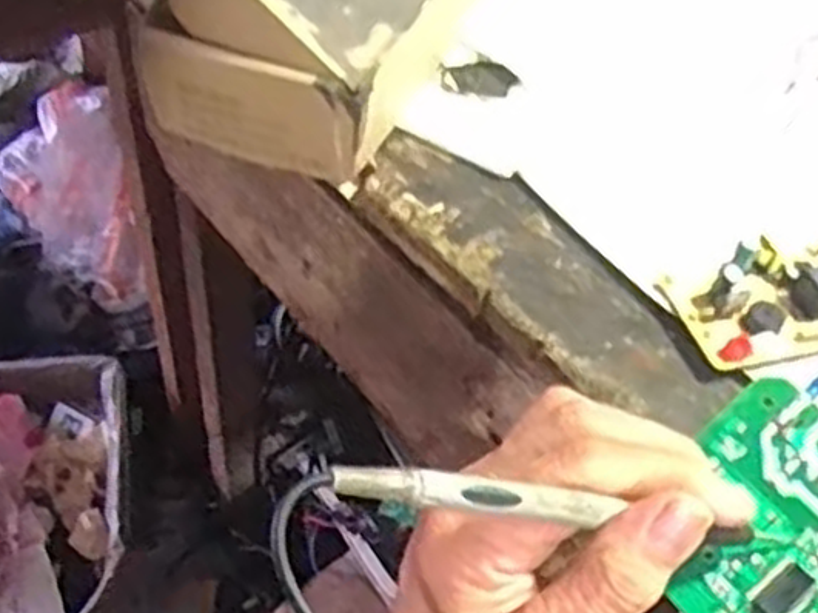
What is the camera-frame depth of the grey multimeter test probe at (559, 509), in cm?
28.6
